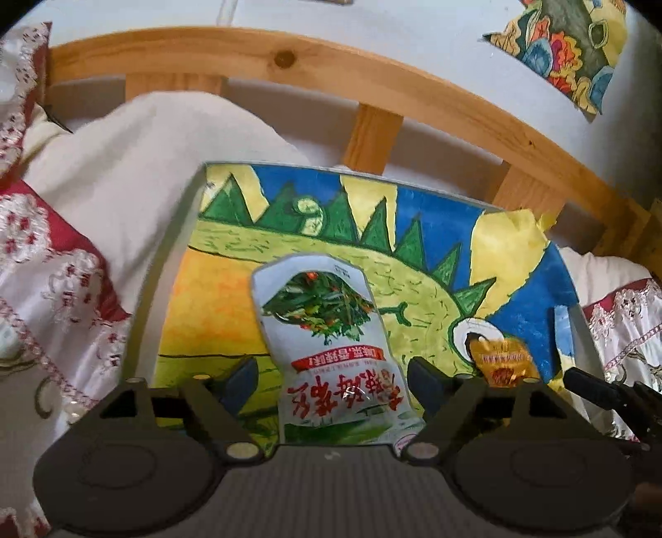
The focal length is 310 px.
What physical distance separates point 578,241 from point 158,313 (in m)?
0.559

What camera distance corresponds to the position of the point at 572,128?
1.019 ft

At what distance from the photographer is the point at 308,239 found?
0.243 meters

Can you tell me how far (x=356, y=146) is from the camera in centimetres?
29.3

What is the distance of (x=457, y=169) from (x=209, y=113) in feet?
0.891

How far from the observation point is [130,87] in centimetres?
22.5

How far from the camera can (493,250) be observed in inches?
11.24

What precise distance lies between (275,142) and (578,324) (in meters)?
0.333

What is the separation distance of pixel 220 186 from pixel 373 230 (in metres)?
0.138

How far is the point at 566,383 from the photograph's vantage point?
17.9 centimetres

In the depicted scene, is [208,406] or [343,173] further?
[343,173]

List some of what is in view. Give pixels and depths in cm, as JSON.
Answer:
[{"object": "tray", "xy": [177, 264], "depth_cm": 20.0}, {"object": "white pack", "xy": [331, 342], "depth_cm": 17.2}]

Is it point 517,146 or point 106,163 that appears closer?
point 106,163

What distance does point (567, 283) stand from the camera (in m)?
0.241

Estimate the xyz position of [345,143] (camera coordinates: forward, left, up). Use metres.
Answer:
(0.300, -0.013, 0.152)

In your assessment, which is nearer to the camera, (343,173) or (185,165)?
(185,165)

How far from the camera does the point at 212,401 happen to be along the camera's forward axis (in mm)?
81

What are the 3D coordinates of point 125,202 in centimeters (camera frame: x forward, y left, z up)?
(18.8, 15.7, 6.4)
